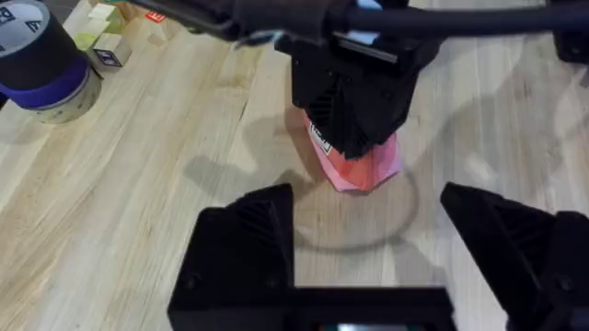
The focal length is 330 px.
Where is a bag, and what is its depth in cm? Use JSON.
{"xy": [368, 170], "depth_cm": 31.4}
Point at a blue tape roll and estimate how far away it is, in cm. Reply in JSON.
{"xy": [44, 95], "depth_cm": 38.7}
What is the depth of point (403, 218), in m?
0.34
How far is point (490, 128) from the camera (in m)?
0.39
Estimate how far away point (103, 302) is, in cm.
31.8
